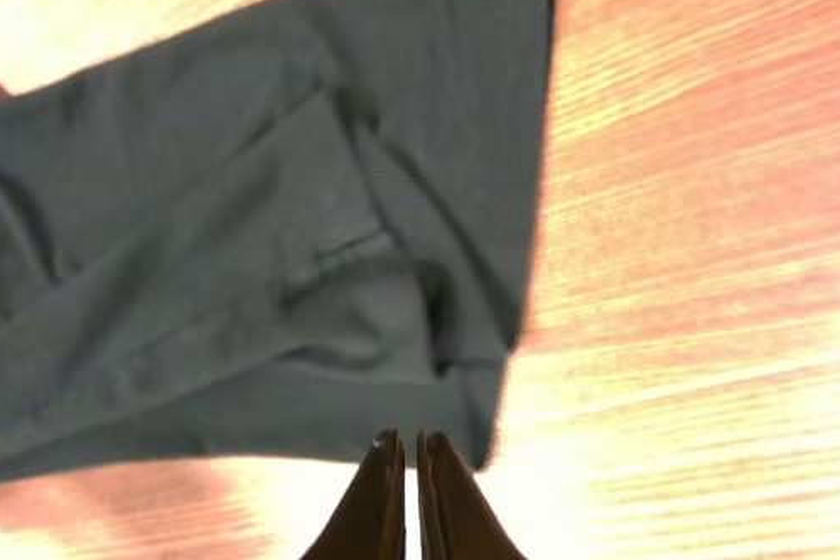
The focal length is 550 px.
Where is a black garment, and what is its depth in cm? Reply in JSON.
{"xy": [211, 231], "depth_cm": 32.5}
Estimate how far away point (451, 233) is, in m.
0.276
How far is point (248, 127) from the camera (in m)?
0.314
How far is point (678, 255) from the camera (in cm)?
24.0
